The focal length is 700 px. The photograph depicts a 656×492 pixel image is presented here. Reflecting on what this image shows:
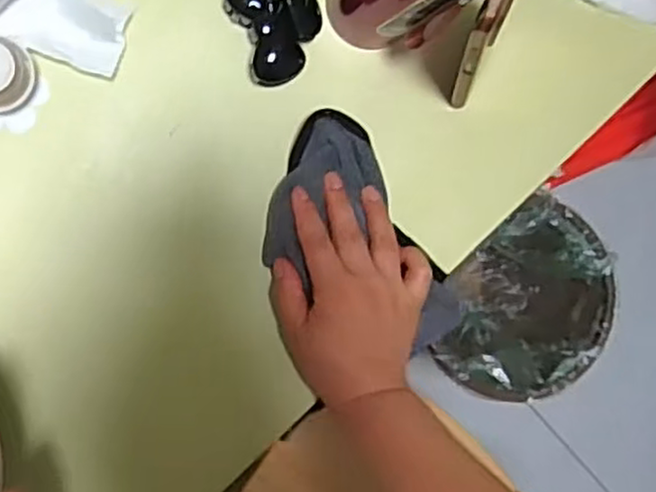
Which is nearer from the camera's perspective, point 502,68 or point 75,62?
point 75,62

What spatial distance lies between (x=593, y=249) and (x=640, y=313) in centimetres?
86.8

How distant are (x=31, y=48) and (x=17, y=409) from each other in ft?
0.85

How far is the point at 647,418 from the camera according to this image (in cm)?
166.5

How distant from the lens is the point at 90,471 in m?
0.51

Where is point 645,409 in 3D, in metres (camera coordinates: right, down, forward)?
(0.659, 0.340, 1.664)

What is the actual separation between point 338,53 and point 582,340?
20.23 inches

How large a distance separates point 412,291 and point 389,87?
159mm

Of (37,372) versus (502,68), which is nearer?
(37,372)

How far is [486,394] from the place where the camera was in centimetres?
83.2

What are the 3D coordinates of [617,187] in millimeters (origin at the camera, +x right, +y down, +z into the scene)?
(609, -134, 1629)

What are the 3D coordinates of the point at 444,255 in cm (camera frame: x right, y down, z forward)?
(8.5, 0.5, 56.0)

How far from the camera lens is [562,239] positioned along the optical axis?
865mm

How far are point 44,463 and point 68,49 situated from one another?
0.30 m

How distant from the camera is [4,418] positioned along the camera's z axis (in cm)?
47.8

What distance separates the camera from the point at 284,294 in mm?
504

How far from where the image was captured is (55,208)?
1.625ft

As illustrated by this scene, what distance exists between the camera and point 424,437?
0.45 metres

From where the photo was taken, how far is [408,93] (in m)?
0.55

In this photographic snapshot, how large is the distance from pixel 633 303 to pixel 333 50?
1310 mm
